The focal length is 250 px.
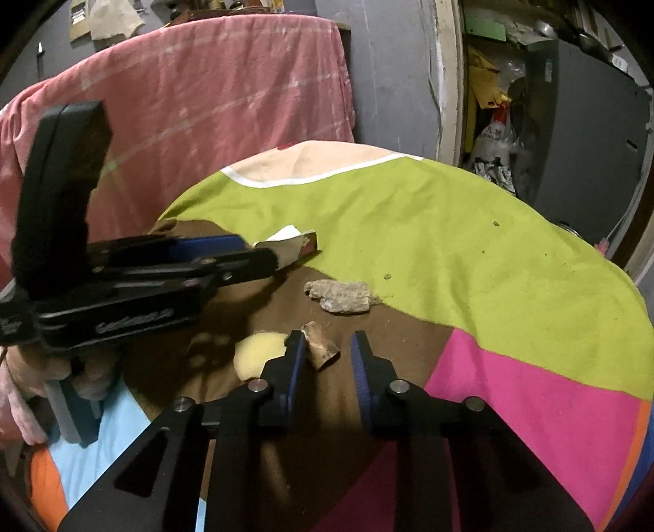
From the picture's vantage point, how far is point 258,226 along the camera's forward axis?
0.685ft

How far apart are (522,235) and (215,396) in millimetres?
235

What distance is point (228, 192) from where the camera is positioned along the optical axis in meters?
0.235

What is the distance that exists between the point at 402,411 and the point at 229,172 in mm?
258

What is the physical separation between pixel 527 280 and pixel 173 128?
0.366 metres

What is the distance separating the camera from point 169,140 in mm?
224

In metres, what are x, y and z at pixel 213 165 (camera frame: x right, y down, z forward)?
(-0.145, -0.141, 0.287)

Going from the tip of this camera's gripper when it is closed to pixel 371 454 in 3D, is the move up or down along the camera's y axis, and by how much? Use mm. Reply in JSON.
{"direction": "down", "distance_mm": 41}

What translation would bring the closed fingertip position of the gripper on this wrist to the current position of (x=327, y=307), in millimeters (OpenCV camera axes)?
(1, -17, 11)

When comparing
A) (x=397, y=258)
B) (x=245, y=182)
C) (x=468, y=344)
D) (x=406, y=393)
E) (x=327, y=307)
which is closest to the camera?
(x=406, y=393)

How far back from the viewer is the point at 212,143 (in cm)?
26.9

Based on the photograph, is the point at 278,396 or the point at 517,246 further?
the point at 517,246

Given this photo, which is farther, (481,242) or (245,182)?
(245,182)

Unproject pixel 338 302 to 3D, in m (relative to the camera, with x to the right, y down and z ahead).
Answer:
(0.008, 0.017, 0.139)

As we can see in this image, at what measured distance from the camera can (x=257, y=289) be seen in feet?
0.525

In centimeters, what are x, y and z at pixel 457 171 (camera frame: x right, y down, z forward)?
(14.6, -11.1, 23.2)

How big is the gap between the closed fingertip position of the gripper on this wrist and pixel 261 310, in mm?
45

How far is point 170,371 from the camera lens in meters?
0.118

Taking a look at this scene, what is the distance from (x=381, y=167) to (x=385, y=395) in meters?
0.221

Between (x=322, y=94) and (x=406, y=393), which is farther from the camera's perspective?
(x=322, y=94)

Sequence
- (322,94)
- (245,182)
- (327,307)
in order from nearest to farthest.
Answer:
(327,307), (245,182), (322,94)

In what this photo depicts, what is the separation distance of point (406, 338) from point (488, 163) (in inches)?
54.79

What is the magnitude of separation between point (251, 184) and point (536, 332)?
0.870ft

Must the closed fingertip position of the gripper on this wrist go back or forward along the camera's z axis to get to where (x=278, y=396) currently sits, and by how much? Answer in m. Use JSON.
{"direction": "back", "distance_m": 0.054}

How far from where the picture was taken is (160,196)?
253 millimetres

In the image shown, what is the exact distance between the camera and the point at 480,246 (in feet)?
0.504

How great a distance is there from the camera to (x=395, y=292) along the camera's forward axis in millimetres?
144
